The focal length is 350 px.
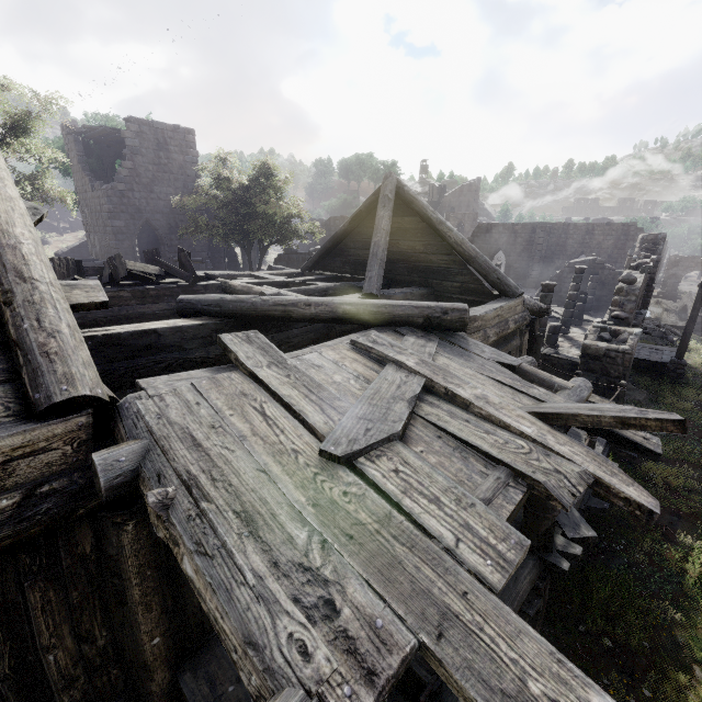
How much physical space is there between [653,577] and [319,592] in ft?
29.9

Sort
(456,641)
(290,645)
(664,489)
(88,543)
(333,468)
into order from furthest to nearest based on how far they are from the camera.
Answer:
(664,489)
(88,543)
(333,468)
(456,641)
(290,645)

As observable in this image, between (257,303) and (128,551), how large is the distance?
12.4 feet

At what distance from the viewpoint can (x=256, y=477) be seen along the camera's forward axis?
7.80ft

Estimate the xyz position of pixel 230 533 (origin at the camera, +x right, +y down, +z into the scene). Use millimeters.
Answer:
(-683, 1038, 1995)

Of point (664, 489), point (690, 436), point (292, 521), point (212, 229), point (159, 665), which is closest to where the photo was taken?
point (292, 521)

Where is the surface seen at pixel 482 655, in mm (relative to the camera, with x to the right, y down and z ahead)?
(619, 1437, 1657)

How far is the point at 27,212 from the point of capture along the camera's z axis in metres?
3.79

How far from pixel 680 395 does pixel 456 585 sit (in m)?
19.4

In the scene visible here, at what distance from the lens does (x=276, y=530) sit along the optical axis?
2.06m

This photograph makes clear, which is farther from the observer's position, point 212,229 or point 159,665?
point 212,229

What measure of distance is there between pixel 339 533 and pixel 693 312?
20489 mm

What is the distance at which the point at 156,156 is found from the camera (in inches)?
873

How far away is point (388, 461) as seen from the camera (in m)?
2.65

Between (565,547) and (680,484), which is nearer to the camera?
(565,547)

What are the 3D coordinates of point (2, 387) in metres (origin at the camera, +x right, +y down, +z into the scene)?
(-2.62, 0.28, 2.64)

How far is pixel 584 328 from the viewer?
2303 cm

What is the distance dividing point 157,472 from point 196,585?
2.63 ft

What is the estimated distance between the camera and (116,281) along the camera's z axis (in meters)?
8.30

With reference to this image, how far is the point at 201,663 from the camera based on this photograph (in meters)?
3.69

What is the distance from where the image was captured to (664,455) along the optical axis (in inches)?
436

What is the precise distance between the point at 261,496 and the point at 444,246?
9.35 metres

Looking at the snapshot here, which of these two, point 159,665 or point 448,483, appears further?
point 159,665
